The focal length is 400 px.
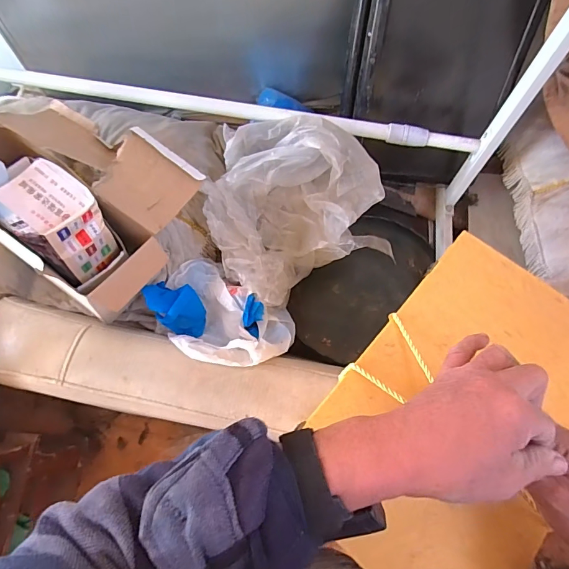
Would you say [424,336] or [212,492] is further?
[424,336]

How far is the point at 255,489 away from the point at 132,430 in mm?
1247

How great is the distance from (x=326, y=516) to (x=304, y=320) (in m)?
0.634

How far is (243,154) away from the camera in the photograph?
2.649 feet

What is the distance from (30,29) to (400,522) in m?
1.068

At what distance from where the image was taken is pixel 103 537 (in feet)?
0.752

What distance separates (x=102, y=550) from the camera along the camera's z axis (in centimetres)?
22.5

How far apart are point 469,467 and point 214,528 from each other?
0.536ft

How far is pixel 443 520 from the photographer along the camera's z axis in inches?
15.28

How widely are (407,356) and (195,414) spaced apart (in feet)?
1.208

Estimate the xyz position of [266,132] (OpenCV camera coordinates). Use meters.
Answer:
(-0.034, -0.291, 0.758)

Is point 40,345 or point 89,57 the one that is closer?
point 40,345

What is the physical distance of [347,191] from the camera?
76.8 centimetres

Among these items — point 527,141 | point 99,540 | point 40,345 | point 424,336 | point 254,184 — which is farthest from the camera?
point 527,141

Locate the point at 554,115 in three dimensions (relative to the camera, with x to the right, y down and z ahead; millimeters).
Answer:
(494, -309, 727)

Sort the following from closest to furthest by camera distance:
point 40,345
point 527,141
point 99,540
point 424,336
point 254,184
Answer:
point 99,540 < point 424,336 < point 40,345 < point 254,184 < point 527,141

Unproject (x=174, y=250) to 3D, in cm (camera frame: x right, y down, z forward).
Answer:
(-22.7, -7.1, 81.8)

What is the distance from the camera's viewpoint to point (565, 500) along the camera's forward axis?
1.014 ft

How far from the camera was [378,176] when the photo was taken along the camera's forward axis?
0.732 metres

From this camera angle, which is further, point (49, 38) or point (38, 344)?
point (49, 38)

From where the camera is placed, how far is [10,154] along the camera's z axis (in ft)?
2.319

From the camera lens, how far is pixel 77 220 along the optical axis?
59.4 centimetres

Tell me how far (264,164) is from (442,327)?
455 mm
